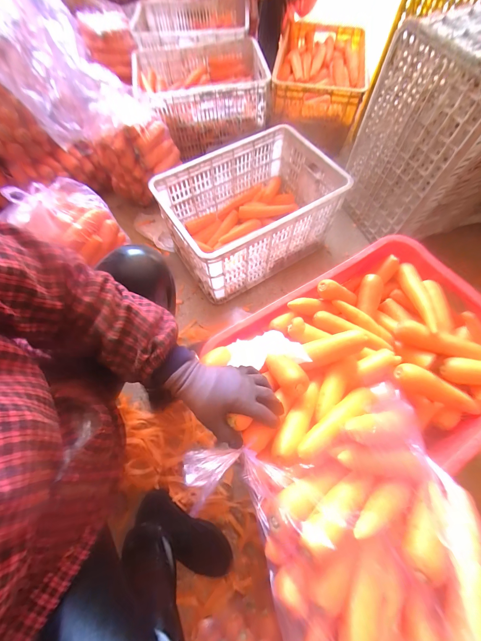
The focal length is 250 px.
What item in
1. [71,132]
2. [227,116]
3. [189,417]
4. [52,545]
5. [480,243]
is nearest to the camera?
[52,545]

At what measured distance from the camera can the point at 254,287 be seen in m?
0.89

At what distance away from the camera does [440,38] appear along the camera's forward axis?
575mm

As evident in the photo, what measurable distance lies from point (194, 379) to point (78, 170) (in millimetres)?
1039

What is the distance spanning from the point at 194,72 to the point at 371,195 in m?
1.09

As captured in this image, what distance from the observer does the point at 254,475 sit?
1.153 feet

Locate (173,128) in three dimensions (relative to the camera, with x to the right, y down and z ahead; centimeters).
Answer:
(-28.0, -79.6, 104.5)

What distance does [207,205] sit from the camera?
37.95 inches

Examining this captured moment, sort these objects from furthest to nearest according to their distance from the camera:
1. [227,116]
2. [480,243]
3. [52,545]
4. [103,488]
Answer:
[227,116]
[480,243]
[103,488]
[52,545]

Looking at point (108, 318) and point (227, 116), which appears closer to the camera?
point (108, 318)

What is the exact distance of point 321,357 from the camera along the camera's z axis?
1.512 feet

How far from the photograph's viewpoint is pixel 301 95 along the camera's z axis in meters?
1.02

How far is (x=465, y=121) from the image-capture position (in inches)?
22.59

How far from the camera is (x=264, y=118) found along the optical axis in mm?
1123

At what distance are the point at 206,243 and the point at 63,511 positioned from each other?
0.80 meters

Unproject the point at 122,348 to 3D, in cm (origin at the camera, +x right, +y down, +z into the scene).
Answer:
(-15.6, 3.8, 33.4)

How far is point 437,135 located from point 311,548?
0.90 meters

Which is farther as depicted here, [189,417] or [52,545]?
[189,417]

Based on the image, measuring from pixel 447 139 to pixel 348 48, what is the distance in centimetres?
92.3

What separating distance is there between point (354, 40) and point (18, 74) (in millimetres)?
1367

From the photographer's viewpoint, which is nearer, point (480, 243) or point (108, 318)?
point (108, 318)

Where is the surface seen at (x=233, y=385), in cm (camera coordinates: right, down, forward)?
(-1.0, 9.2, 35.6)

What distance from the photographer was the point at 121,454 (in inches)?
15.68
